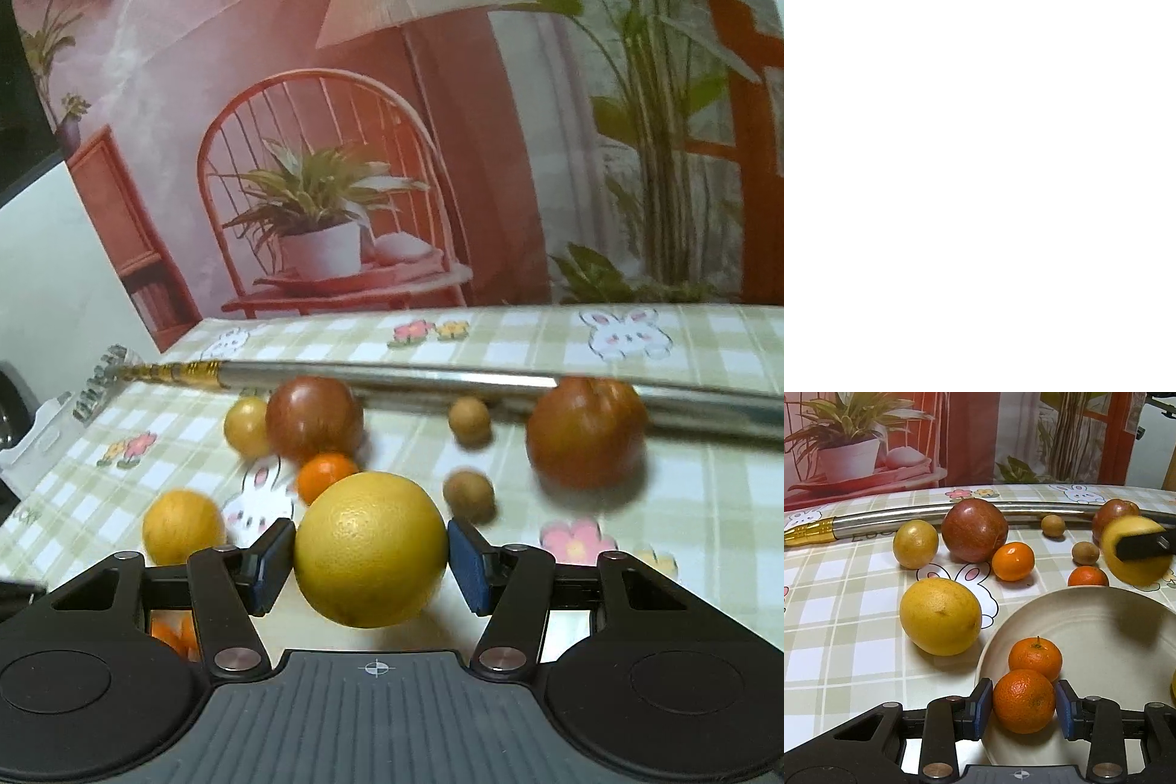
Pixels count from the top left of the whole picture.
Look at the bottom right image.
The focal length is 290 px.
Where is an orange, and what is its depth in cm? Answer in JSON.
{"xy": [1024, 701], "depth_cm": 13.7}
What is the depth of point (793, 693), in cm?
15.5
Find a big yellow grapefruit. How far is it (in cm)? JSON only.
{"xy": [941, 617], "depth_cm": 16.6}
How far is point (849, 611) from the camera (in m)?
0.213
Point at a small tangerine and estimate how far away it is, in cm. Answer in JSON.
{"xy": [1013, 560], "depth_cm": 24.1}
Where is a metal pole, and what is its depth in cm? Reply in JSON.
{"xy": [874, 527], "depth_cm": 28.2}
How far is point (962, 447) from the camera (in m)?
0.518
